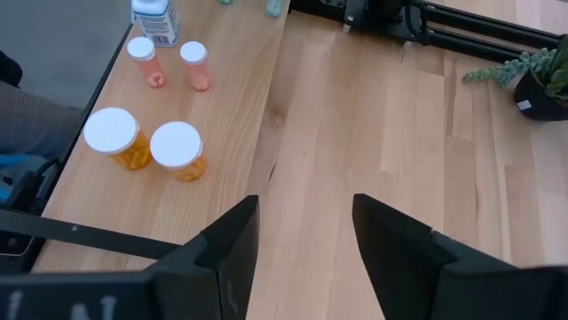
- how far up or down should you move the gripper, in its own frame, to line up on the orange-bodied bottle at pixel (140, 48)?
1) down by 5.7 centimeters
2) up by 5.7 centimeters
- 2)
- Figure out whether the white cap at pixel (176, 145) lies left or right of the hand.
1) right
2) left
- 2)
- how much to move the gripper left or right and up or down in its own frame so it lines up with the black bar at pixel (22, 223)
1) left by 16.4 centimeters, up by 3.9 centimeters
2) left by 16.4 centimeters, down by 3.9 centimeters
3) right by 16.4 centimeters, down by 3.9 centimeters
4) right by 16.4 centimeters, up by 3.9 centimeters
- 2)
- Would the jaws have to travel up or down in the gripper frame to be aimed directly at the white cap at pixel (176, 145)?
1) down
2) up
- 1)
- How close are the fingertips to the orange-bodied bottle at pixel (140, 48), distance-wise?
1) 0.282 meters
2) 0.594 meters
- 1)
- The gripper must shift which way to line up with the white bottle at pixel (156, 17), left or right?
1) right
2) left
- 2)
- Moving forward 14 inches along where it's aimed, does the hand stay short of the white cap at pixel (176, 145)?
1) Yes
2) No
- 2)
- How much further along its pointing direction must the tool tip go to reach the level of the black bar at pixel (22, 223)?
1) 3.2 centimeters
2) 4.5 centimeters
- 2)
